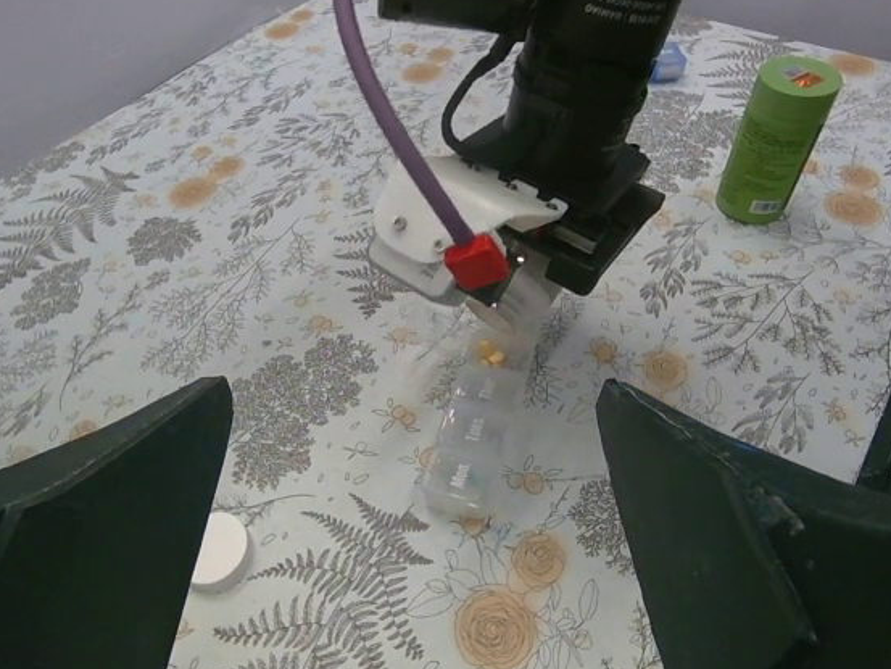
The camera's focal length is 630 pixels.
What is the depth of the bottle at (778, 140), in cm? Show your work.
Actual span ≈ 4.8 cm
Edges: (741, 124), (809, 154)
Span in the image = √((809 − 741)² + (154 − 124)²) = 74 px
Distance = focal length × actual span / span in the image = 630 × 4.8 / 74 = 40.9 cm
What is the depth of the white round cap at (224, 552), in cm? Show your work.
Actual span ≈ 3.8 cm
Edges: (214, 592), (234, 518)
Span in the image = √((234 − 214)² + (592 − 518)²) = 77 px
Distance = focal length × actual span / span in the image = 630 × 3.8 / 77 = 31.1 cm
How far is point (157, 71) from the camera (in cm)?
69.1
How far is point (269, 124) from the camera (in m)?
0.605
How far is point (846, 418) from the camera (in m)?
0.361
